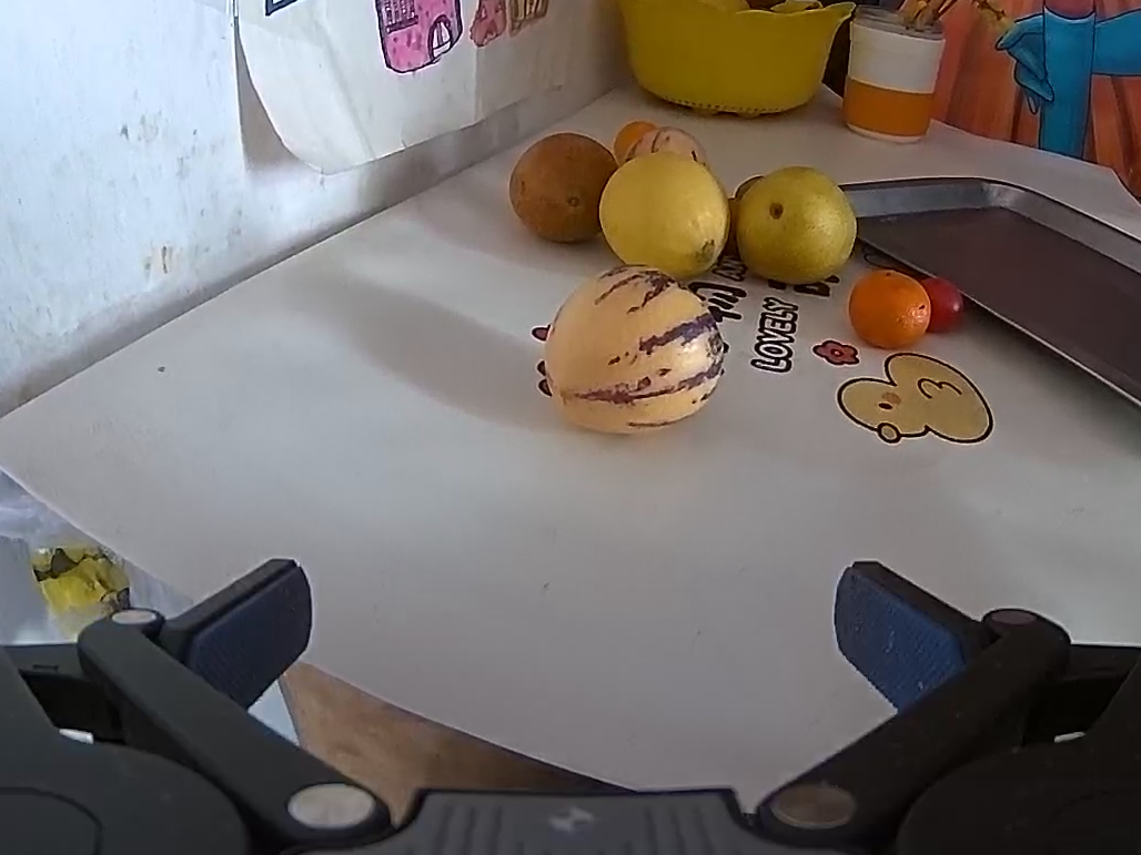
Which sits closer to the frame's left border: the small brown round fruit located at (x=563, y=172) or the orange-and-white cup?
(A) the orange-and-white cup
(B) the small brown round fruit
(B) the small brown round fruit
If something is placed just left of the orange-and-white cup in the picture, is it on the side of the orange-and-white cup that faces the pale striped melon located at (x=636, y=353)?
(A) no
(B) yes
(B) yes
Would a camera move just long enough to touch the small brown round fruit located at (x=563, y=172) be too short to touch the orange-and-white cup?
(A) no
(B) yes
(B) yes
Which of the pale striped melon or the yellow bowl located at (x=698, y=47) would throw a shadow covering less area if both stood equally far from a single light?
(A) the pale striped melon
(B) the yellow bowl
(A) the pale striped melon
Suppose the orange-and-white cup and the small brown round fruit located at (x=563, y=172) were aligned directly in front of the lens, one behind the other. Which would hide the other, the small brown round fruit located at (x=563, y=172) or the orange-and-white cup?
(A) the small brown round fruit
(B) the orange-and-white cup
(A) the small brown round fruit
